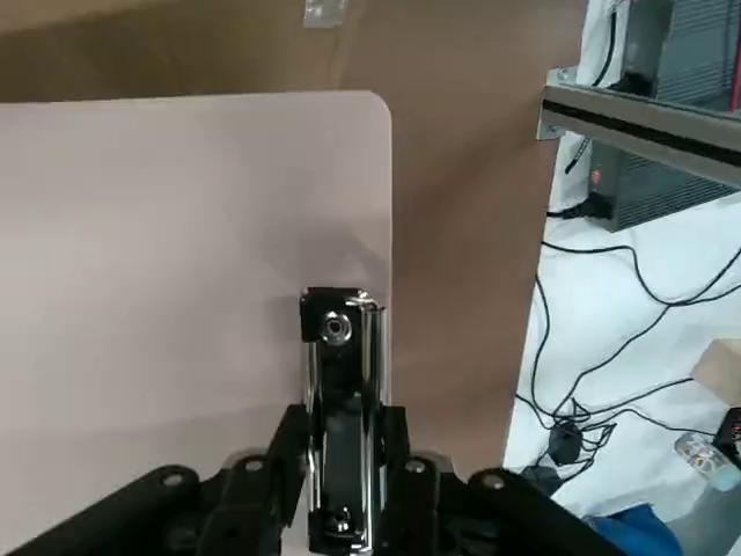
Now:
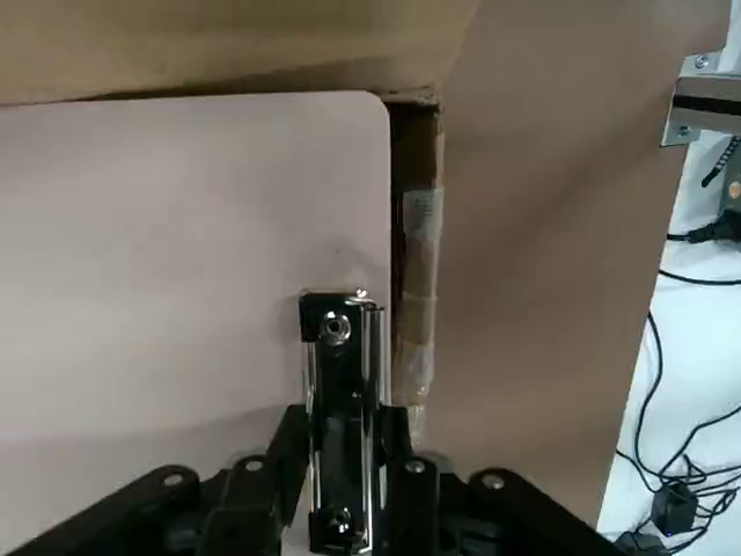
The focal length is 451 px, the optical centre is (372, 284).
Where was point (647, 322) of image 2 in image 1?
[536, 285]
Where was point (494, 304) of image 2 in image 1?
[406, 268]
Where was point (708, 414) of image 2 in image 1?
[590, 361]
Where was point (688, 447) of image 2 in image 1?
[575, 391]
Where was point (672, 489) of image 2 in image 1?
[563, 426]
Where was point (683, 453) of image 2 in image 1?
[571, 396]
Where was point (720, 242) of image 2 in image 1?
[587, 219]
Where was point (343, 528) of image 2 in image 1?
moved
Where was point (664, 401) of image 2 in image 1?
[553, 351]
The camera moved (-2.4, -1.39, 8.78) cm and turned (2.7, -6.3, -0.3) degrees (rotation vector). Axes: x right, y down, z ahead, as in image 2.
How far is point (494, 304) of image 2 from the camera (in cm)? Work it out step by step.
Match in image 1: (406, 268)
Lens distortion: small
Without the rotation = (406, 268) rotated by (-2.7, 6.3, 0.3) degrees = (456, 290)
Parallax in x = 456 − 494 = -38 px
Pixels from centre = 456 − 372 = 84 px
Depth = (focal length × move right − pixels from centre × move ahead) / parallax = (451 × (-2.4) − 84 × 8.78) / (-38) = (-1082.4 − 737.52) / (-38) = -1819.92 / (-38) = 47.9 cm
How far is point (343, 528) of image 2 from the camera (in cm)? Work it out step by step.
Match in image 1: it moved, so can't triangulate
Estimated depth ≈ 15.0 cm
